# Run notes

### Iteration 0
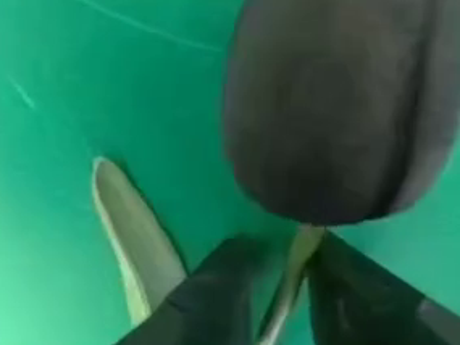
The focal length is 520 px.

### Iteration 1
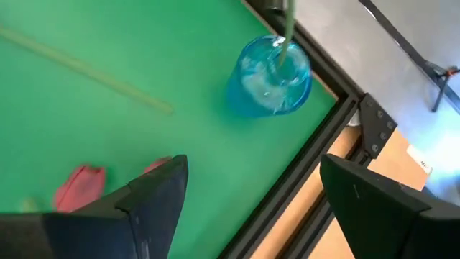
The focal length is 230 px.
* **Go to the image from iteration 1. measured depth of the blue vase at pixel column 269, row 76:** 200 mm

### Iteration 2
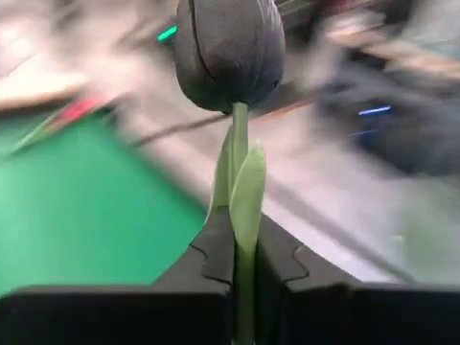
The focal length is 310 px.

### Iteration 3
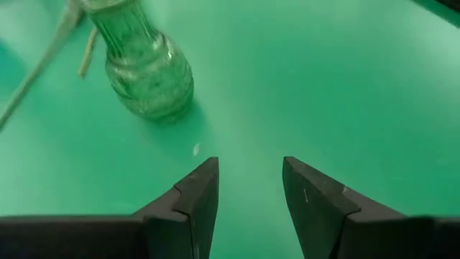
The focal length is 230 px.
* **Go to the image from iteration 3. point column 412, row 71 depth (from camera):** 254 mm

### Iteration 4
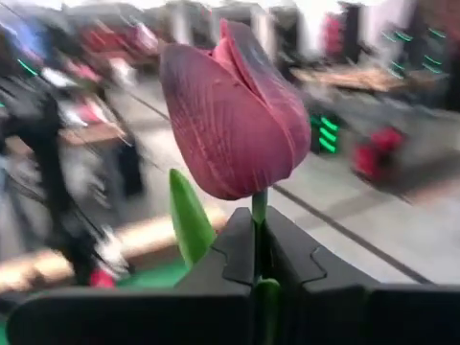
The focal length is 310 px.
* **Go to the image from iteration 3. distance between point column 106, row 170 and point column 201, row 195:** 197 mm

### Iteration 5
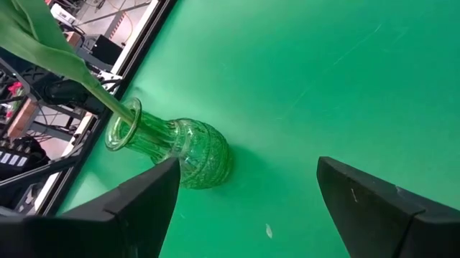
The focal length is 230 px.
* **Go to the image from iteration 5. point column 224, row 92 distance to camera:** 338 mm
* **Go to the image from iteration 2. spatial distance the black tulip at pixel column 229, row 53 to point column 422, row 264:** 2156 mm
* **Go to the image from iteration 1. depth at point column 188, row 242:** 239 mm
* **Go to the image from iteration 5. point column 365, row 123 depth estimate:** 202 mm
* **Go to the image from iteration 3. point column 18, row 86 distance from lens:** 298 mm
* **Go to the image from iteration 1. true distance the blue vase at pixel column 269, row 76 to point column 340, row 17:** 218 mm
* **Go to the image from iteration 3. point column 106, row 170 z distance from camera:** 227 mm
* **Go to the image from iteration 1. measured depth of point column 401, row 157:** 313 mm
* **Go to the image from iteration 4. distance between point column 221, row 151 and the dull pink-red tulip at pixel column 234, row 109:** 12 mm
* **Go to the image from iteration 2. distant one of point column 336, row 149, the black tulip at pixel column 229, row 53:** point column 336, row 149
